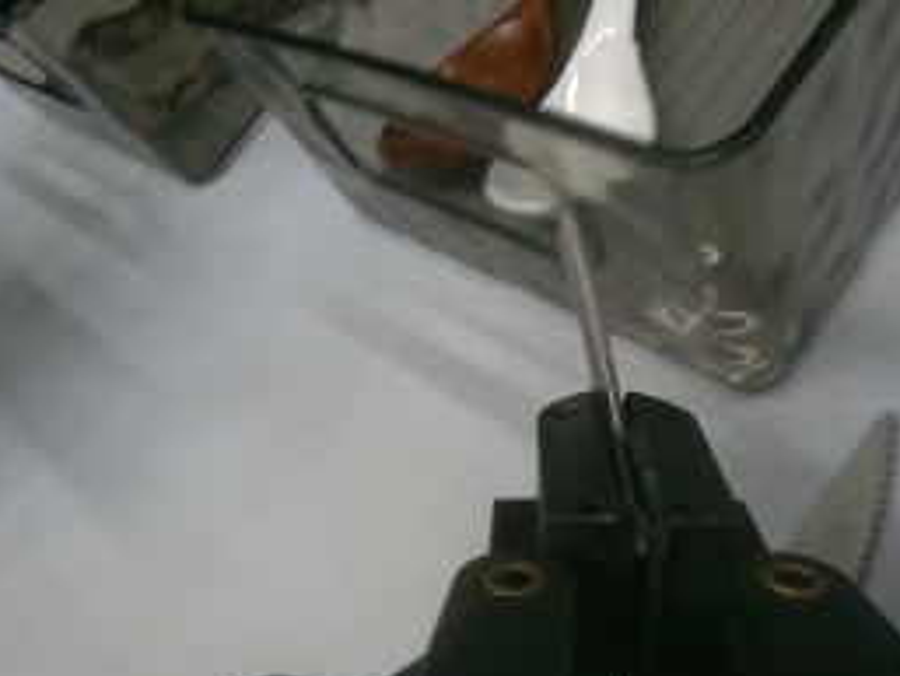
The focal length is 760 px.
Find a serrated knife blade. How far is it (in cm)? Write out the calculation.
Position in the image: (838, 537)
Edges: (835, 478), (886, 508)
Size in pixels = √((886 − 835)² + (508 − 478)²) = 59 px
Physical size ≈ 1.1 cm
Depth = focal length × physical size ÷ size in pixels = 760 × 1.1 ÷ 59 = 14.2 cm
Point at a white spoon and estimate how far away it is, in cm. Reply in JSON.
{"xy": [600, 96], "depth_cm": 20.5}
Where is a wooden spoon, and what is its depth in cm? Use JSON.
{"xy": [495, 61], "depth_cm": 22.0}
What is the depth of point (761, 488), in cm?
15.9
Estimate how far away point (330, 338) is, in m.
0.222
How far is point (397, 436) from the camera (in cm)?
19.9
